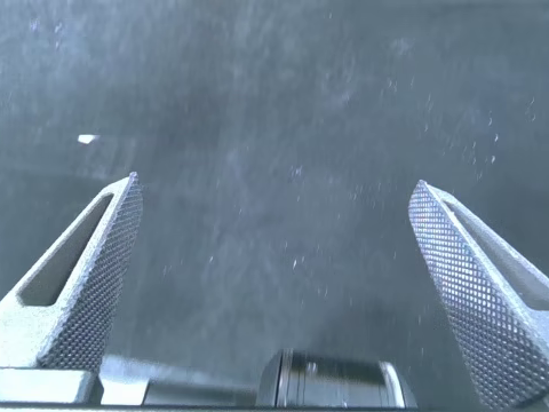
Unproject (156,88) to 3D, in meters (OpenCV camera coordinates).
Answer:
(-0.120, -0.118, 0.368)

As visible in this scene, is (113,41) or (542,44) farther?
(113,41)

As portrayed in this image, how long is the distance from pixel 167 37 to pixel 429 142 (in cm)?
28.0

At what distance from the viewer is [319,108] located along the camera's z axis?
1.131 feet

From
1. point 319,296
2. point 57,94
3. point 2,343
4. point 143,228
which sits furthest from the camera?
point 57,94

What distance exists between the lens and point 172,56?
377mm

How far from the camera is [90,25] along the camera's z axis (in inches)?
15.68

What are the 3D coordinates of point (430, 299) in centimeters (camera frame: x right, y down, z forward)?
(11.8, 7.1, 28.9)

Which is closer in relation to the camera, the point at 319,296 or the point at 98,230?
the point at 98,230

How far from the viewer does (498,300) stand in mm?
89

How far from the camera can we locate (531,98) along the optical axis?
32.9 cm

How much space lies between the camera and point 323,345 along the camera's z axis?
0.938 ft

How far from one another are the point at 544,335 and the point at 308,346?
22.6 centimetres

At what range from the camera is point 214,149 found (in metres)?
0.342

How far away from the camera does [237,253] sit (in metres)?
0.313

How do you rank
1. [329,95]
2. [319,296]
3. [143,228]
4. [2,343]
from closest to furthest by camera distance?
[2,343]
[319,296]
[143,228]
[329,95]

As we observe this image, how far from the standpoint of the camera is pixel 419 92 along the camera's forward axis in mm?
340

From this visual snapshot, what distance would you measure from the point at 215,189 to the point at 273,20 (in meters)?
0.187

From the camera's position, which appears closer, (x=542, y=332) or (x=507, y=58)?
(x=542, y=332)

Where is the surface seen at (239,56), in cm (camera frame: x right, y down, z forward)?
(-3.5, -14.8, 36.9)

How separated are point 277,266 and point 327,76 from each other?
0.184m

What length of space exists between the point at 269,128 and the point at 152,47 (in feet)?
0.527

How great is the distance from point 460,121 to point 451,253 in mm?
257
